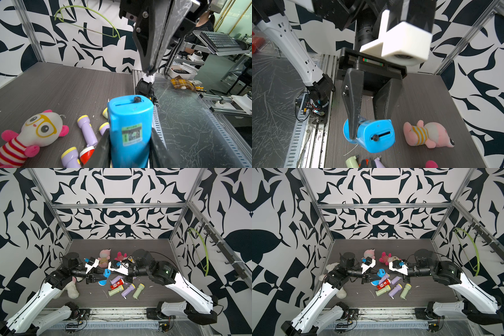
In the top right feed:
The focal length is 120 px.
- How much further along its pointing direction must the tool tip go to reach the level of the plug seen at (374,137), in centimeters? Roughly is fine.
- 3 cm
